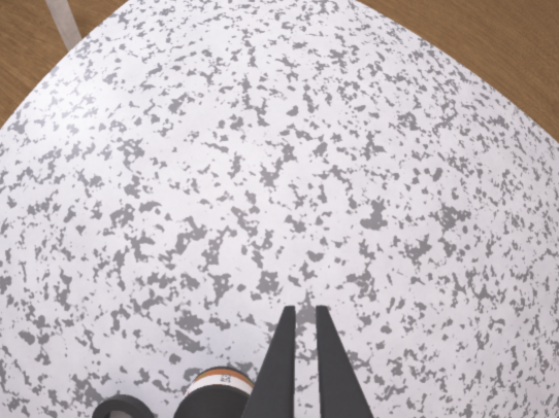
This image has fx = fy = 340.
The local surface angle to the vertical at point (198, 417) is 33 degrees.
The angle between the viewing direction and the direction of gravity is 19 degrees.
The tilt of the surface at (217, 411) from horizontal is 57 degrees.
